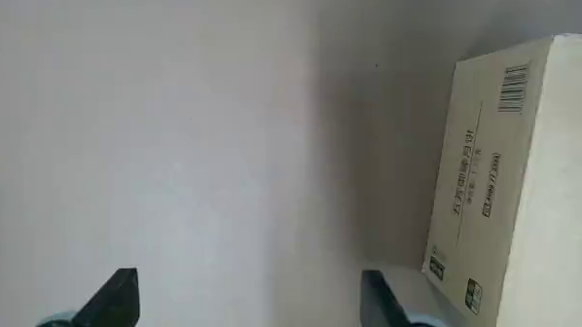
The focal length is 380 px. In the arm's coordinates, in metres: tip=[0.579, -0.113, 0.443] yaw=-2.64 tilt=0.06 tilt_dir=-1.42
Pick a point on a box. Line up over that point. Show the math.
Box: at (505, 249)
Spot straight below the gripper: (266, 165)
Error right in the image ≈ 0.265 m
Error up in the image ≈ -0.074 m
Image right, in the arm's axes = (cos(yaw), sin(yaw)) = (cos(-2.64), sin(-2.64)) = (-0.877, -0.481)
Image up, in the arm's axes = (-sin(yaw), cos(yaw)) = (0.481, -0.877)
Move = error right × image right + error up × image up = 0.265 × (-0.877, -0.481) + (-0.074) × (0.481, -0.877) = (-0.268, -0.063) m
Target = tip + move = (0.579, -0.113) + (-0.268, -0.063) = (0.311, -0.176) m
Distance to move = √((-0.268)² + (-0.063)²) = 0.275 m
Lined up to begin with (within 0.02 m)? 0.275 ≥ 0.02, so no
